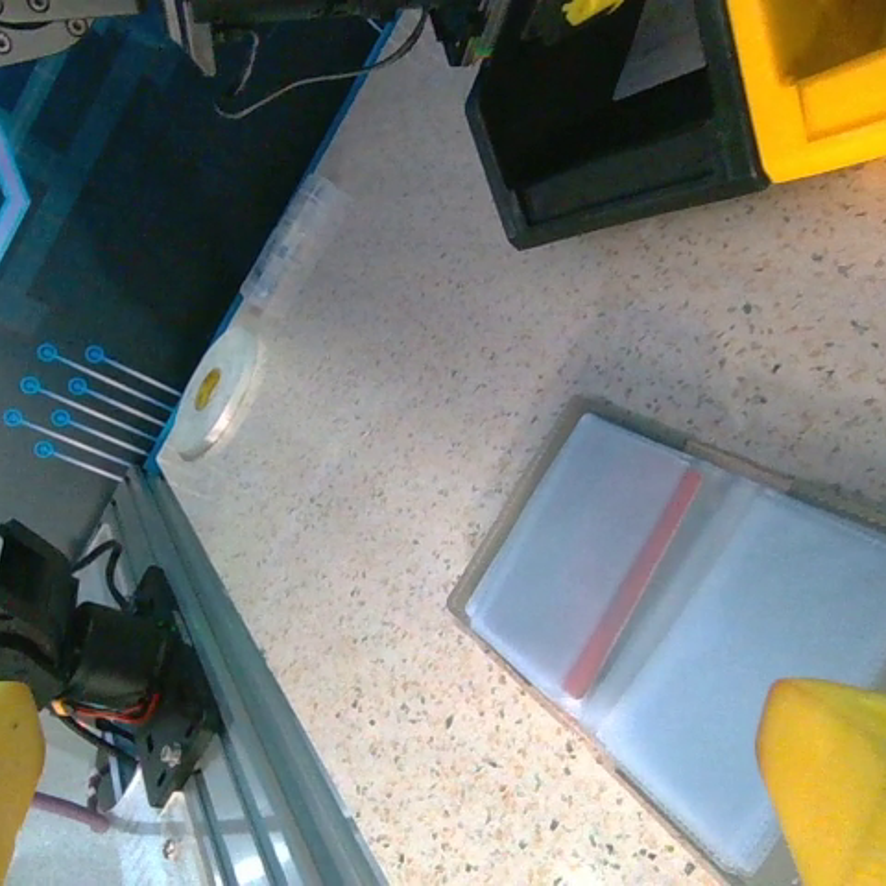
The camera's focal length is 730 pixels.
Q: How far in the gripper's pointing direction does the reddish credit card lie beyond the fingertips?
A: 0.124 m.
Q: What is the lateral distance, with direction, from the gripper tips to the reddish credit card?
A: Right by 0.079 m.
